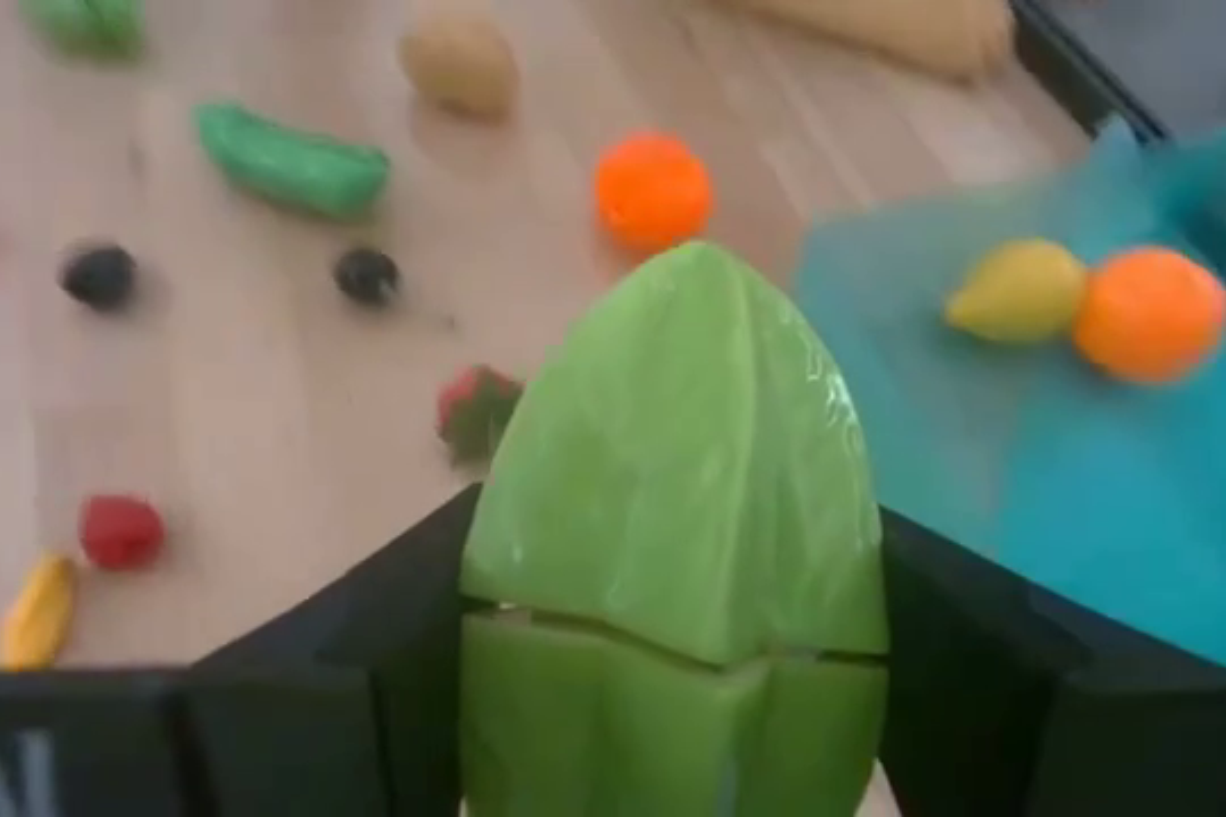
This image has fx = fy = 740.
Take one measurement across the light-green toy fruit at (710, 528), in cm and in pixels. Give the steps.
Actual size: about 4.8 cm
Edge pixels: (471, 528), (879, 528)
Apparent size = 879 - 471 = 408 px
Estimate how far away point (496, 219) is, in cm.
33.8
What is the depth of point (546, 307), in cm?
31.8
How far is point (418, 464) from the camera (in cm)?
27.6
